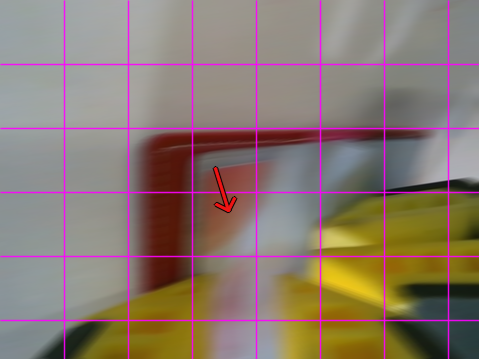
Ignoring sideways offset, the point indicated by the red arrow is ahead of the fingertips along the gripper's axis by 10 millimeters.
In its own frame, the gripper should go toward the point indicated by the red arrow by 5 millimeters to the left and 23 millimeters up.
